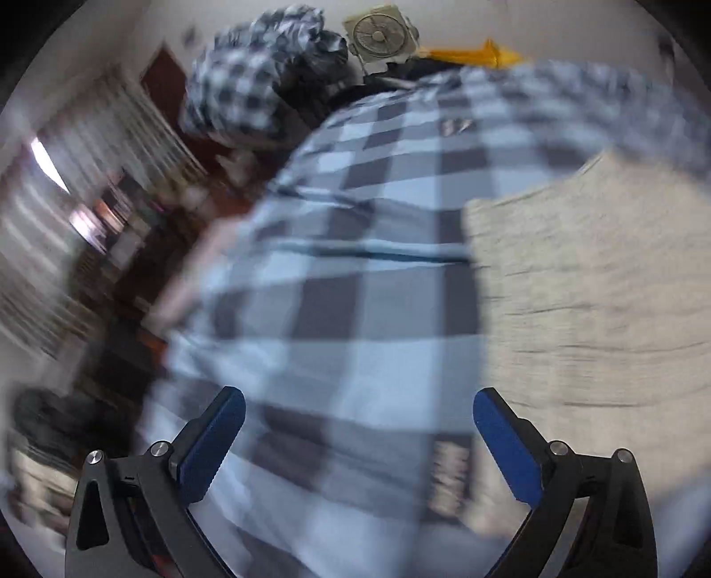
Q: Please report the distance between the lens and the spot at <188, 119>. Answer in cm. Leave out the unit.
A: 101.1
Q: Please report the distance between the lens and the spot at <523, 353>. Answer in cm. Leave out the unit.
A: 18.7
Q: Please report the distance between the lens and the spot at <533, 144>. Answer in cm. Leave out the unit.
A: 32.5
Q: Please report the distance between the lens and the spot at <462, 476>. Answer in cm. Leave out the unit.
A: 15.9
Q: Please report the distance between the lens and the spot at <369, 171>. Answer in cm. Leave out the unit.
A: 42.2
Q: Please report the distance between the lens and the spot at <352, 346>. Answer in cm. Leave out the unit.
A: 25.6
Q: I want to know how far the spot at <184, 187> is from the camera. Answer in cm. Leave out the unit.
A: 255.0
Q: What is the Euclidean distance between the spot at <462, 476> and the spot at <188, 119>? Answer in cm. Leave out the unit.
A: 176.4
